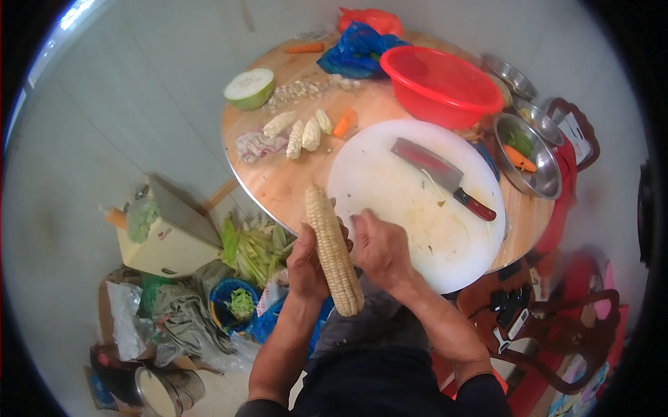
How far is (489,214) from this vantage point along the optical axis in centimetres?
36.6

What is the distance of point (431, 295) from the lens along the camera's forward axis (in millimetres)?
279

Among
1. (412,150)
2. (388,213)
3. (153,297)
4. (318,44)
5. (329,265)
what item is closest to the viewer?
(329,265)

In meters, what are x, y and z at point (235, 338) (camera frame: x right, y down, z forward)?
(-0.385, 0.533, 0.734)

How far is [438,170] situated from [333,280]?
1.076ft

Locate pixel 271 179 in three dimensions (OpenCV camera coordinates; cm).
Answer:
(-13.0, -7.8, 48.9)

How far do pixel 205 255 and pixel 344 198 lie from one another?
91.9 centimetres

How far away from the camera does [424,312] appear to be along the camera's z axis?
27.1 cm

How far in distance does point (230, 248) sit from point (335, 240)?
2.795 ft

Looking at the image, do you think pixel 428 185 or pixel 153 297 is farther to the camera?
pixel 153 297

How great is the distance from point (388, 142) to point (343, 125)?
0.122m

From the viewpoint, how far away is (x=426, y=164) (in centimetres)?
43.1

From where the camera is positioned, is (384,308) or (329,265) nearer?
(329,265)

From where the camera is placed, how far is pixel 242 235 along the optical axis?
1.007 metres

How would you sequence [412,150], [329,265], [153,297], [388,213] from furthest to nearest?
[153,297] → [412,150] → [388,213] → [329,265]

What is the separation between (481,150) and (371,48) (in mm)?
500

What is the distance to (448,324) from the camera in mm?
262

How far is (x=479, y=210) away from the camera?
1.214 feet

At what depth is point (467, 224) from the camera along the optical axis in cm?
37.4

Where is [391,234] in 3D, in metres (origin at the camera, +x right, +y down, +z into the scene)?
(0.087, 0.029, 0.280)

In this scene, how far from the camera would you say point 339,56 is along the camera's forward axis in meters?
0.576

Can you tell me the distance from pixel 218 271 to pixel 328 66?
100.0cm

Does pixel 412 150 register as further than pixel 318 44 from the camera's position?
No
